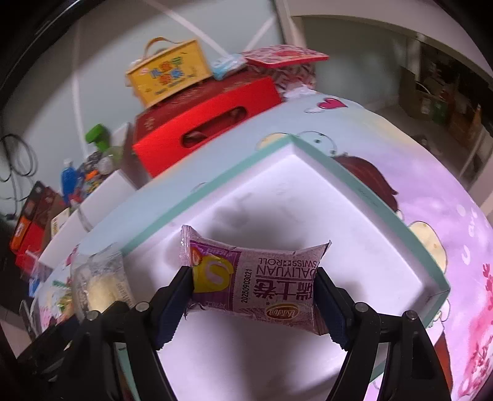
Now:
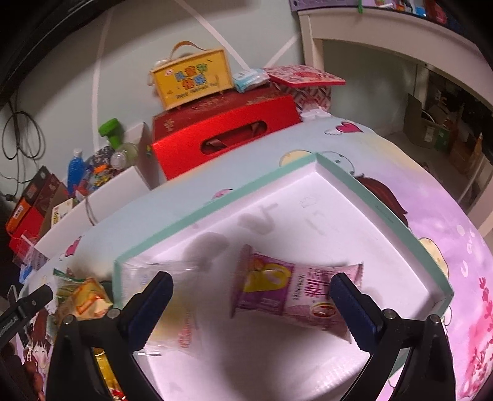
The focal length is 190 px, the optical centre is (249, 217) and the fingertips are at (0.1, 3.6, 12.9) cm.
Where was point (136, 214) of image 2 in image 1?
[122, 217]
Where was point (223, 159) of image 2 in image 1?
[203, 150]
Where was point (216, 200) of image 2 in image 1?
[191, 195]
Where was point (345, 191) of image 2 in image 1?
[325, 174]
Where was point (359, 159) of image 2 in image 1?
[342, 137]
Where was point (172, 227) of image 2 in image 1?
[152, 227]
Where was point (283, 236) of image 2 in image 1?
[257, 227]
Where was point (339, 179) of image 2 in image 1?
[317, 160]
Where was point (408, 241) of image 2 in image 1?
[397, 228]
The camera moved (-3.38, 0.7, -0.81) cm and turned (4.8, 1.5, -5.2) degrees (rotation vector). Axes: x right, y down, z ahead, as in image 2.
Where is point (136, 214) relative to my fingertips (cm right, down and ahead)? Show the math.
Same point in image 1: (122, 217)
Lens distortion: too large to triangulate
Depth ≈ 27.6 cm
Right of the camera ≈ -19.0 cm
Down from the camera ≈ -0.6 cm
From the fingertips = (right, down, depth) - fingertips = (-19.0, -0.6, 27.6) - (0.1, 3.6, 12.9) = (-19.1, -4.2, 14.7) cm
Between the fingers? no
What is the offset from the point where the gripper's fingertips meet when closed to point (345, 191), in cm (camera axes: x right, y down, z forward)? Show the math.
Same point in image 1: (325, 174)
Lens distortion: too large to triangulate
Depth ≈ 20.3 cm
Right of the camera ≈ 11.4 cm
Down from the camera ≈ -3.1 cm
From the fingertips = (right, down, depth) - fingertips = (11.4, -3.1, 20.3) - (0.1, 3.6, 12.9) = (11.3, -6.7, 7.4) cm
Between the fingers? no
